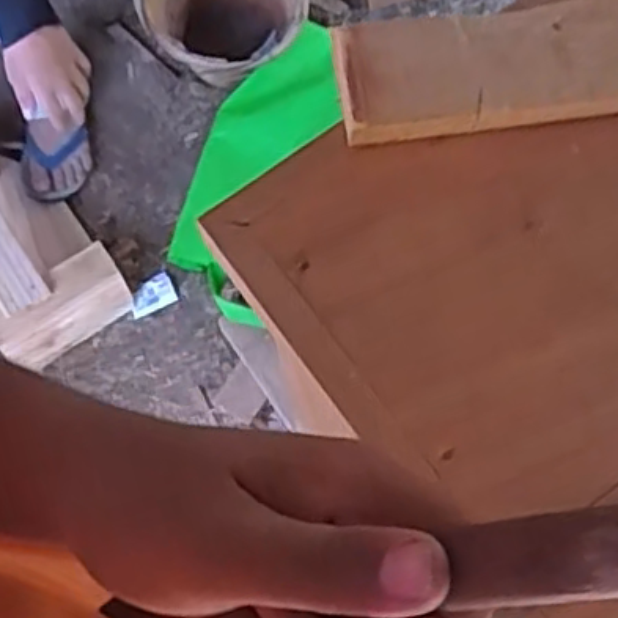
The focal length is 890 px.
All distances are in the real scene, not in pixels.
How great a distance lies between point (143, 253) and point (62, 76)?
15.42 inches

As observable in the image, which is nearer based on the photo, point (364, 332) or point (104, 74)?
point (364, 332)

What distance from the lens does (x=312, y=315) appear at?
41.4 centimetres

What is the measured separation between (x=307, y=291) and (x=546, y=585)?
0.811 feet

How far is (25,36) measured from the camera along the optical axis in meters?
1.08

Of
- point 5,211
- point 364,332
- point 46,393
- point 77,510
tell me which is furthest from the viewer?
point 5,211

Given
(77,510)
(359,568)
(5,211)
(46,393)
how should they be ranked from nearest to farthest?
(359,568) → (77,510) → (46,393) → (5,211)

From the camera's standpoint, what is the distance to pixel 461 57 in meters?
0.43

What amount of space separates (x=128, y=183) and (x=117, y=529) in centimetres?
133.7

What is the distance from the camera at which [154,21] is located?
1512 millimetres

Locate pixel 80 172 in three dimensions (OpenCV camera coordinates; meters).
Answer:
(-0.378, -0.223, 1.514)

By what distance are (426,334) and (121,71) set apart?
130.3 cm

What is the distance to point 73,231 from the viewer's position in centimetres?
150.5

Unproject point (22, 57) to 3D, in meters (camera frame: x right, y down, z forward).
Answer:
(-0.338, -0.294, 1.096)

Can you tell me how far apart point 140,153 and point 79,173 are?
10.7 cm

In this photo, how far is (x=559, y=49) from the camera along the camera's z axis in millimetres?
435

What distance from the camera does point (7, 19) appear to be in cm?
112.1

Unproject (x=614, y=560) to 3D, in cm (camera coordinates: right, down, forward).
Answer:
(6.1, 5.0, 17.3)

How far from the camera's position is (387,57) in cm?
42.4

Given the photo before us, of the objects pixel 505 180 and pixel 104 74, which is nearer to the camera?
pixel 505 180

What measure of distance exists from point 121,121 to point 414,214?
1.21 m

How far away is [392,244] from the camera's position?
0.42 meters

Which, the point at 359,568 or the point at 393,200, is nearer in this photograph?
the point at 359,568
